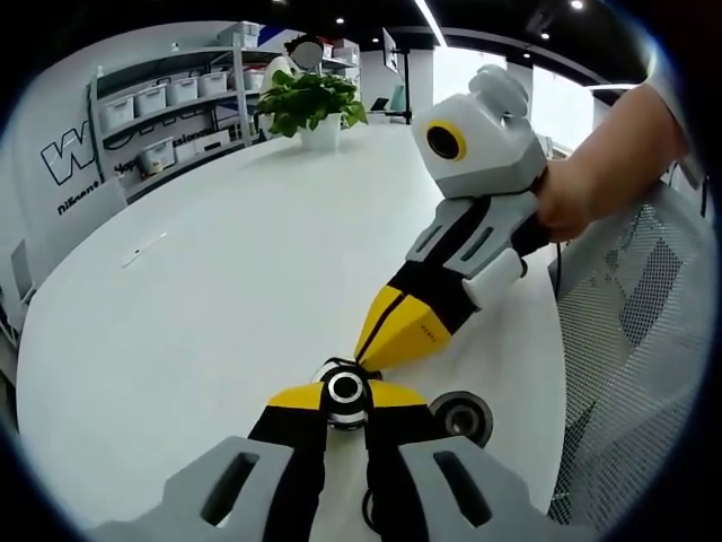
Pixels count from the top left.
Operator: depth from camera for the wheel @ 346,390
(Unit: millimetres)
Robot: 123
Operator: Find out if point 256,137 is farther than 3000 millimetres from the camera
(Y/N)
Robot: N.
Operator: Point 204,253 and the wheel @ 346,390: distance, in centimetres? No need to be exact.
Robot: 26
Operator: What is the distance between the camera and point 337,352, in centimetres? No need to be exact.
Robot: 16
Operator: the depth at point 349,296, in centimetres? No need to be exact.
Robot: 20
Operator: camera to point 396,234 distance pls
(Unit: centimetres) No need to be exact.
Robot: 28
